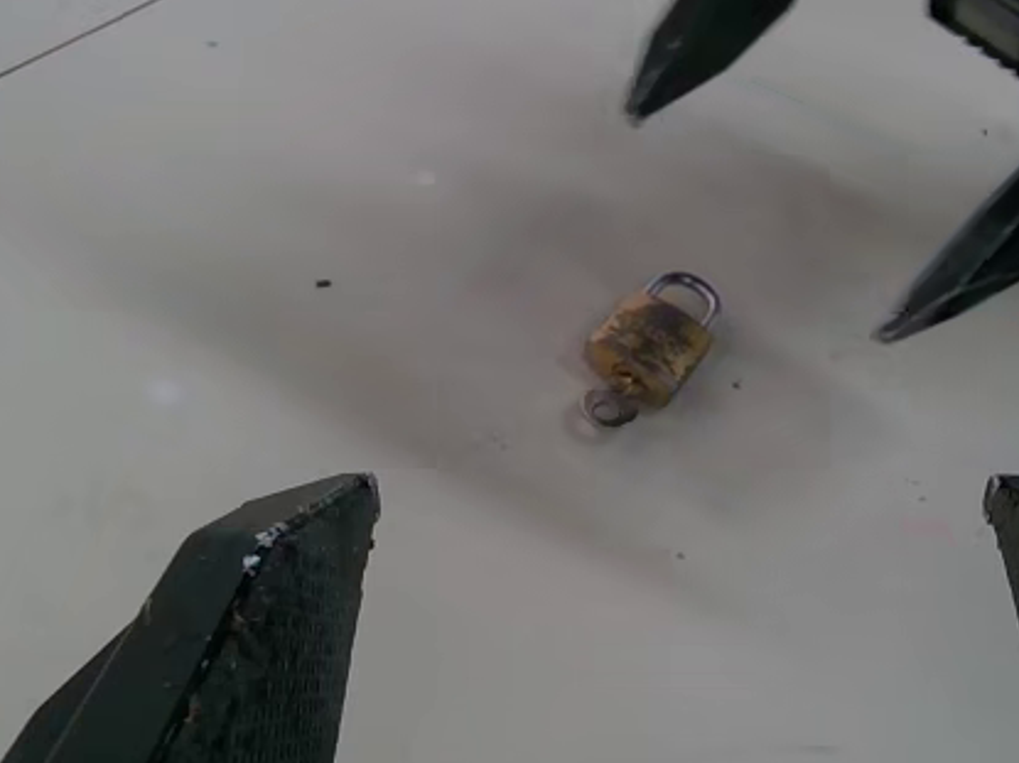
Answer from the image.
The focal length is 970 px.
please estimate depth for the padlock
(in centimeters) Reply in plain English. That's 21.7 cm.
check: width of the padlock < 5 cm? yes
